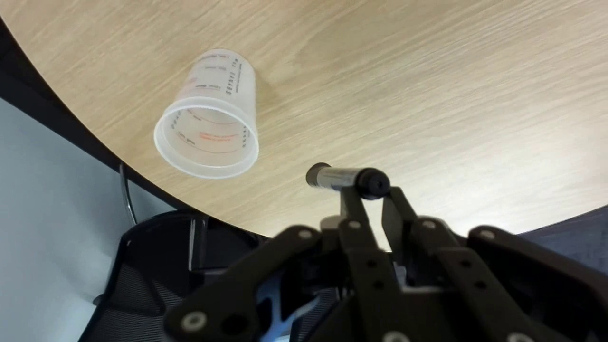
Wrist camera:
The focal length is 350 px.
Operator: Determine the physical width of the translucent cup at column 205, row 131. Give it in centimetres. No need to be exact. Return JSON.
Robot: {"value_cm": 8}
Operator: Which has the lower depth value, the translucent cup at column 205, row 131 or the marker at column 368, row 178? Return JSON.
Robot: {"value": "marker"}
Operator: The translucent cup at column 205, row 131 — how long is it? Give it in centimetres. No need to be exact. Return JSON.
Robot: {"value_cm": 13}
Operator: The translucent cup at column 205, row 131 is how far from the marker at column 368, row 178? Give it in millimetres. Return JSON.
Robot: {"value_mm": 250}
